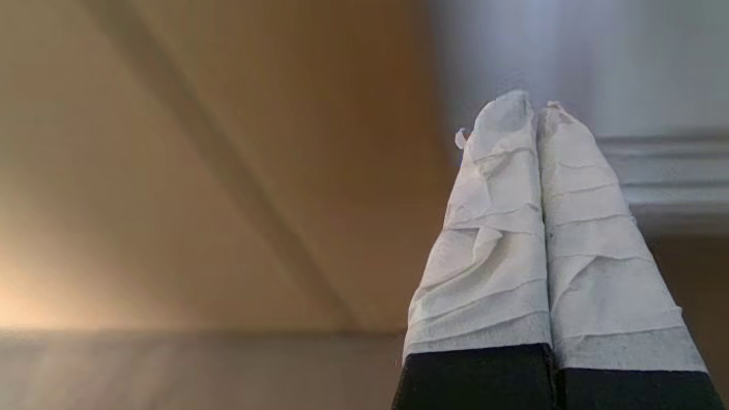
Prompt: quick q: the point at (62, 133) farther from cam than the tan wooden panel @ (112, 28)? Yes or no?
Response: Yes

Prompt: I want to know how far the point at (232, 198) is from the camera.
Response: 470 mm

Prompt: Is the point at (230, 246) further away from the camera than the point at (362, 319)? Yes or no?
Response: No

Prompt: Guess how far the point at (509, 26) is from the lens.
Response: 469 mm

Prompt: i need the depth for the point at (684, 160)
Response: 735 mm

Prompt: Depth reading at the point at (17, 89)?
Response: 384 mm

